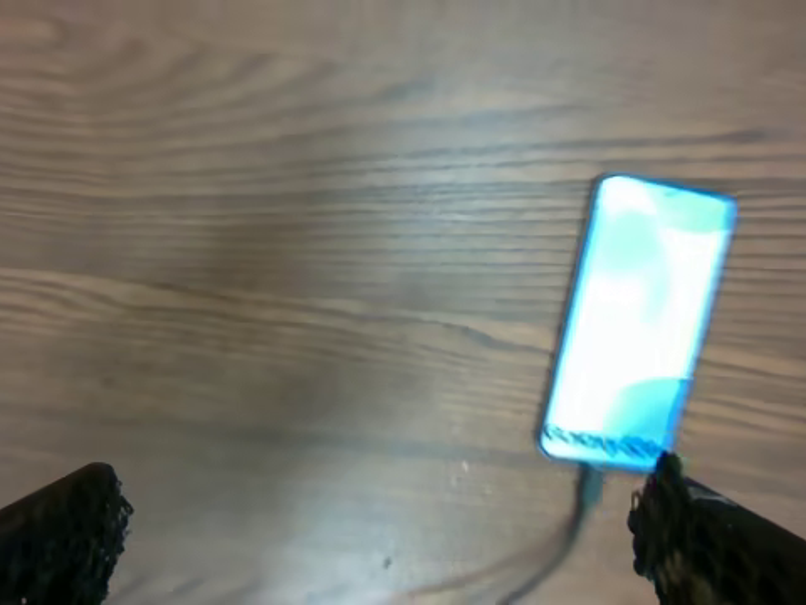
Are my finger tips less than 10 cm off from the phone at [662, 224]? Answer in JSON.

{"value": false}

